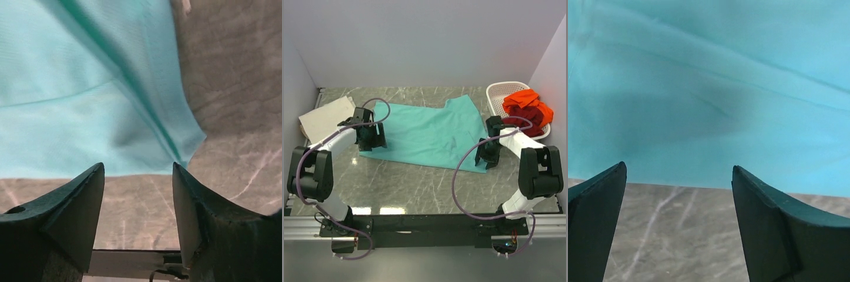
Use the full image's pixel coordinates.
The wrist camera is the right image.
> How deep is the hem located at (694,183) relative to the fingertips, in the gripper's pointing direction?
0.025 m
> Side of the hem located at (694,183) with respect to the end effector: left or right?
right
